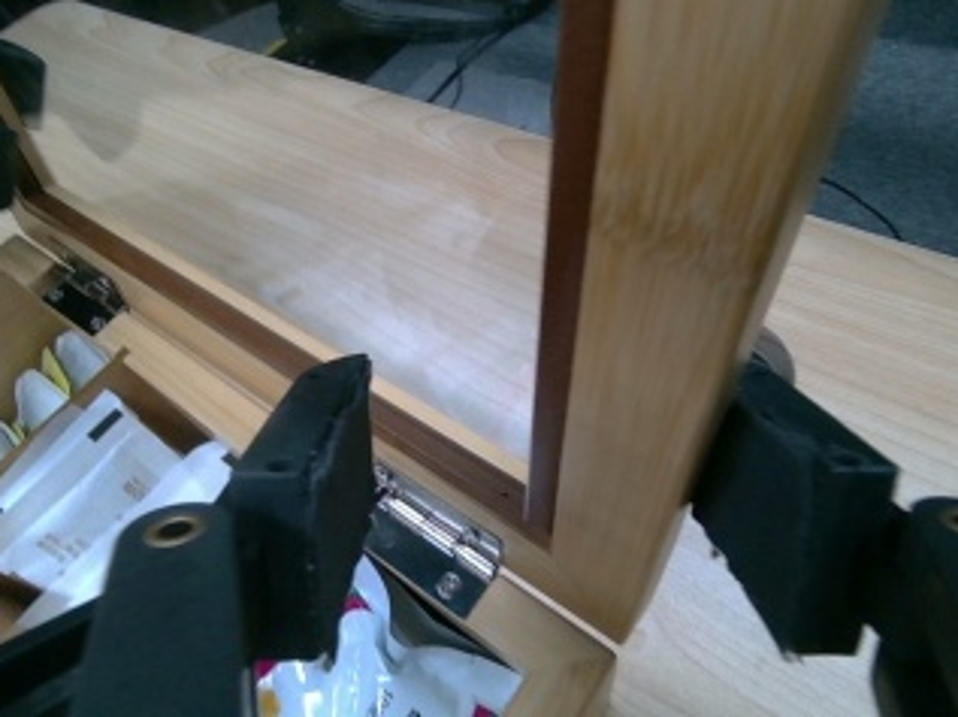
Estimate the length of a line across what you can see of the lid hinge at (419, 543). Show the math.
True size ~ 1.7 cm
Edges: (400, 573), (445, 505)
Size in the image = sqrt((445 - 400)**2 + (573 - 505)**2) = 82 px
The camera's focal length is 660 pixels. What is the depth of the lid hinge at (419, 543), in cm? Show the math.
Distance = focal length * true size / size in the image = 660 * 1.7 / 82 = 13.7 cm
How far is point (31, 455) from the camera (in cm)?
16.9
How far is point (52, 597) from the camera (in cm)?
16.9
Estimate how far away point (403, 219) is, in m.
0.301
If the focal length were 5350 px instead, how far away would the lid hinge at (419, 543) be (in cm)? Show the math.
Distance = focal length * true size / size in the image = 5350 * 1.7 / 82 = 110.9 cm
